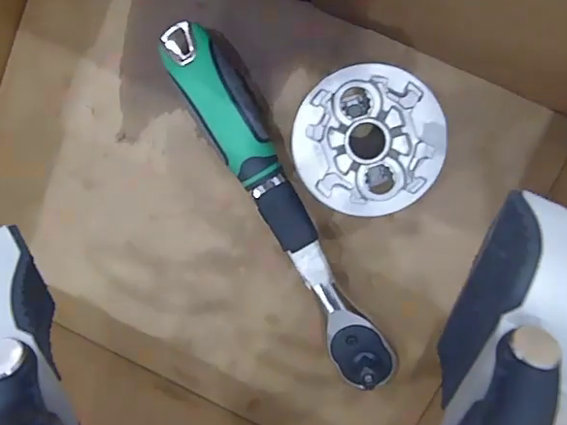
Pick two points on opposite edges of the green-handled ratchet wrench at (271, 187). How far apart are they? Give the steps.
True size ≈ 19.9 cm
Endpoints: (178, 23), (383, 383)
Size in pixels = √((383 − 178)² + (383 − 23)²) = 414 px
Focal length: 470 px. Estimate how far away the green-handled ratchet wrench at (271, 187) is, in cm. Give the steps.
Distance = focal length × true size ÷ size in pixels = 470 × 19.9 ÷ 414 = 22.6 cm
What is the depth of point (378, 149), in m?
0.18
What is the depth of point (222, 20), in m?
0.24
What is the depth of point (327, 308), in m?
0.23
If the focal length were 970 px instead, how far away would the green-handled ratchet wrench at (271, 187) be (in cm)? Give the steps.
Distance = focal length × true size ÷ size in pixels = 970 × 19.9 ÷ 414 = 46.6 cm
